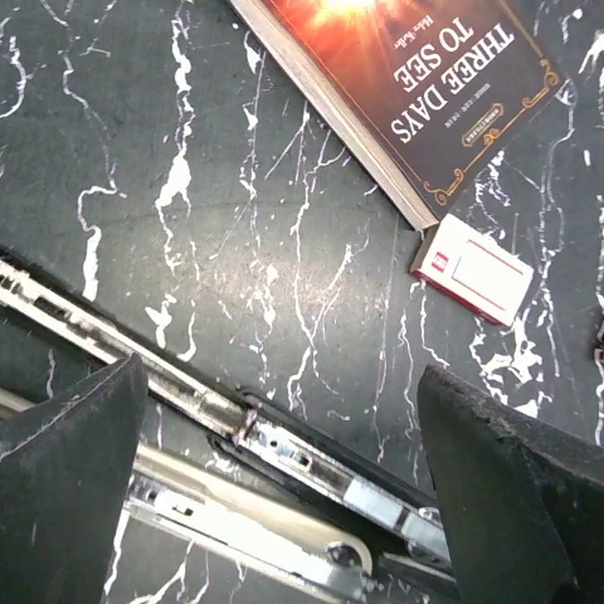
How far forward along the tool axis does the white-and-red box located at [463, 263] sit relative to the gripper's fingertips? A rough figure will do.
~0.14 meters.
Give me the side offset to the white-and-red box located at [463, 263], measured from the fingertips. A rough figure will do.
Right by 0.10 meters.
